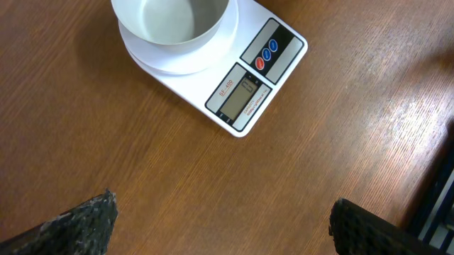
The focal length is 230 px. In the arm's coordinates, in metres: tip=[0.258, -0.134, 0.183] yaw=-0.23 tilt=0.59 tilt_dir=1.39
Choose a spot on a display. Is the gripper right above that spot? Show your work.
Display: pixel (238, 99)
Spot straight below the gripper: (231, 175)
Error right in the image ≈ 0.008 m
Error up in the image ≈ 0.092 m
Image right, in the arm's axes = (cos(yaw), sin(yaw)) = (cos(-0.23), sin(-0.23)) = (0.974, -0.228)
Image up, in the arm's axes = (-sin(yaw), cos(yaw)) = (0.228, 0.974)
Move = error right · image right + error up · image up = 0.008 · (0.974, -0.228) + 0.092 · (0.228, 0.974) = (0.029, 0.088) m
Goal = tip + move = (0.258, -0.134) + (0.029, 0.088) = (0.287, -0.046) m
Distance to move = √(0.029² + 0.088²) = 0.093 m
Lined up (within 0.02 m)? 0.093 ≥ 0.02, so no
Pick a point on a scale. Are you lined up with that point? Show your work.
Scale: pixel (228, 76)
Spot straight below the gripper: (231, 175)
Error right in the image ≈ -0.004 m
Error up in the image ≈ 0.119 m
Image right, in the arm's axes = (cos(yaw), sin(yaw)) = (cos(-0.23), sin(-0.23)) = (0.974, -0.228)
Image up, in the arm's axes = (-sin(yaw), cos(yaw)) = (0.228, 0.974)
Move = error right · image right + error up · image up = -0.004 · (0.974, -0.228) + 0.119 · (0.228, 0.974) = (0.023, 0.117) m
Goal = tip + move = (0.258, -0.134) + (0.023, 0.117) = (0.281, -0.017) m
Distance to move = √(0.023² + 0.117²) = 0.119 m
Lined up (within 0.02 m)? 0.119 ≥ 0.02, so no
